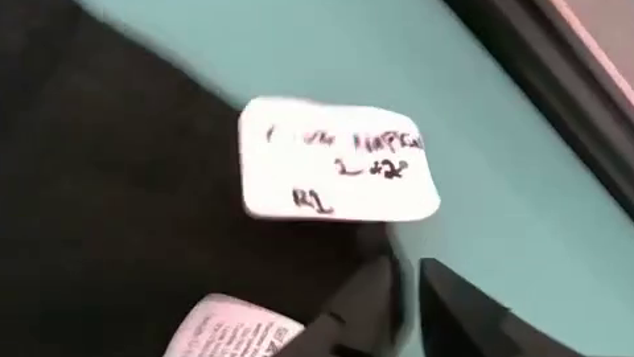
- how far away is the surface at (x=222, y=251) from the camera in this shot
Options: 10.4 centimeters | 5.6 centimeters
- 10.4 centimeters
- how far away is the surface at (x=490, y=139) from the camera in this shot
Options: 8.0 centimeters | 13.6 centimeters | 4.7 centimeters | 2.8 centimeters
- 13.6 centimeters
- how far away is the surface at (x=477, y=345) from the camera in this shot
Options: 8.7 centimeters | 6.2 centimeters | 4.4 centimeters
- 6.2 centimeters
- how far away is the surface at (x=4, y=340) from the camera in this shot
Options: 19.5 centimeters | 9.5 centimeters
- 9.5 centimeters
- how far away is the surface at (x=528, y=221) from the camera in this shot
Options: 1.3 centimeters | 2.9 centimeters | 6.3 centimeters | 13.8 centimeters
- 13.8 centimeters
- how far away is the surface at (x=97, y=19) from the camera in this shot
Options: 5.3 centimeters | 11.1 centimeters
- 11.1 centimeters
